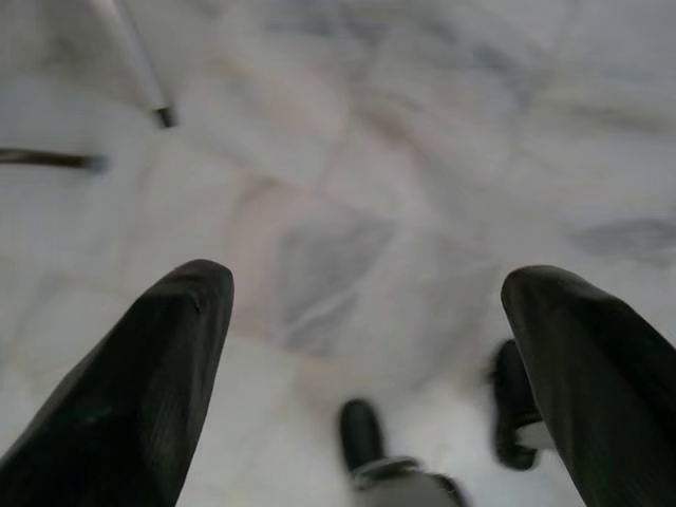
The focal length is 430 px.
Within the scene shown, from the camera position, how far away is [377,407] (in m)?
0.659

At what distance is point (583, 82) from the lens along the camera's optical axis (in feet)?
2.666

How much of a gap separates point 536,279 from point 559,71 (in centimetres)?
88.4

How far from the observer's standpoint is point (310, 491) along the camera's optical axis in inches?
25.21

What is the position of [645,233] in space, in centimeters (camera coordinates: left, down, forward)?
(-58.2, -3.7, 80.8)

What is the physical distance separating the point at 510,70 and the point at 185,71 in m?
0.599

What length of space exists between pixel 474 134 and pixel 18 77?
84.1cm

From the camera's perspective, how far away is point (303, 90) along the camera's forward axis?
761 millimetres

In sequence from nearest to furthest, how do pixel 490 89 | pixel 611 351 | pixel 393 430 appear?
pixel 611 351, pixel 393 430, pixel 490 89

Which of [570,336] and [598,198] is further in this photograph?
[598,198]

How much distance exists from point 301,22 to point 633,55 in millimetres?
644

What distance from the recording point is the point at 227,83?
2.504 feet

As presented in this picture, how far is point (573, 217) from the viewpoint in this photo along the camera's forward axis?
795 millimetres

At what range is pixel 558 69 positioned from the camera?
0.809m

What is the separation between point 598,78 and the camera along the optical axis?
2.679ft

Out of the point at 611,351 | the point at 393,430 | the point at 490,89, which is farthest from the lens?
the point at 490,89

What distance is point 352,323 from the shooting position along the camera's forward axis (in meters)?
0.670

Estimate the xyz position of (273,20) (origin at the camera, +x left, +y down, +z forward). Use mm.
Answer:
(123, -427, 782)

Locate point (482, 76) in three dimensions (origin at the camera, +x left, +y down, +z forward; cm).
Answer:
(-26.3, -32.8, 79.0)

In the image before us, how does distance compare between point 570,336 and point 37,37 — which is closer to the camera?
point 570,336

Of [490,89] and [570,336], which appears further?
[490,89]

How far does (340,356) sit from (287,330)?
0.091 metres

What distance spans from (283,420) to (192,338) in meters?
0.626
